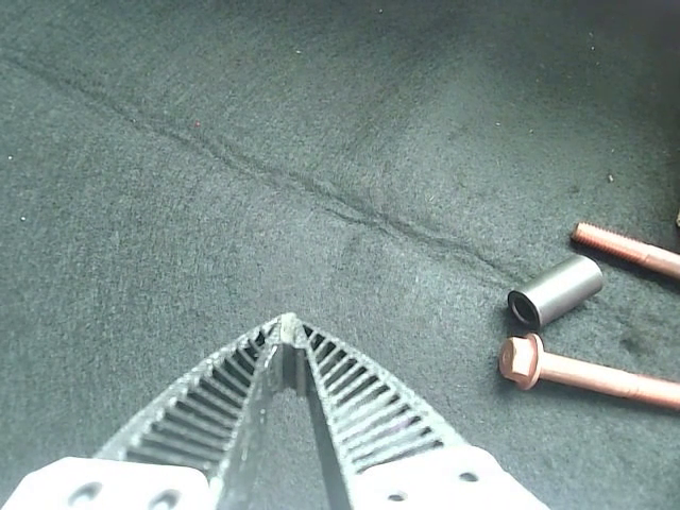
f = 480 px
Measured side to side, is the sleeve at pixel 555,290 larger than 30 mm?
No

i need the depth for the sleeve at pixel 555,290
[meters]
Maybe 0.182 m.

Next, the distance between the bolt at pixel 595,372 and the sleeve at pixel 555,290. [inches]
Approximately 1.3 in.

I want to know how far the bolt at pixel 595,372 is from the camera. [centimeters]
About 17.2 cm.

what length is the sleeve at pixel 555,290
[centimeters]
I'd say 3.7 cm.

